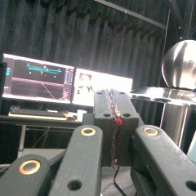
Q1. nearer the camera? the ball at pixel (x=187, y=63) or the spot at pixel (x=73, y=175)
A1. spot at pixel (x=73, y=175)

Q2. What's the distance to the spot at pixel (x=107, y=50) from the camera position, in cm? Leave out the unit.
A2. 217.8

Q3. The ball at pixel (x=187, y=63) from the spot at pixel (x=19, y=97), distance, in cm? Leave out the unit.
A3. 150.8

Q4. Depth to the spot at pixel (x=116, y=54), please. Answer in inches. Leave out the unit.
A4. 87.9

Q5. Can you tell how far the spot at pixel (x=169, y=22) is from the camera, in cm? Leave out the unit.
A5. 145.9

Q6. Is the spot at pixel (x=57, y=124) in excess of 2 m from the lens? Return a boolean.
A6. false

